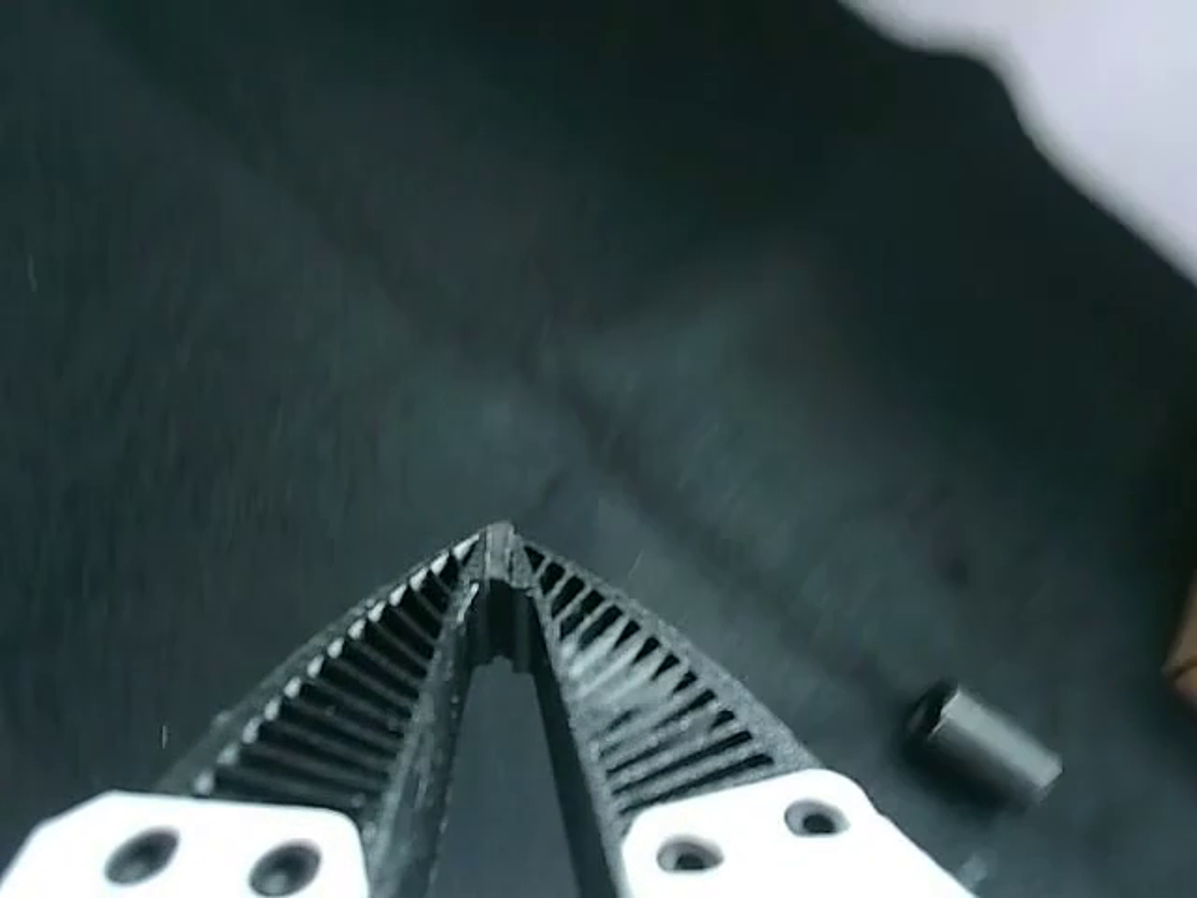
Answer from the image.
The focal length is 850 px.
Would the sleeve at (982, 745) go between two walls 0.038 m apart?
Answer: Yes
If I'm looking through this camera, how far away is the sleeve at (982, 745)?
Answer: Approx. 22.2 cm
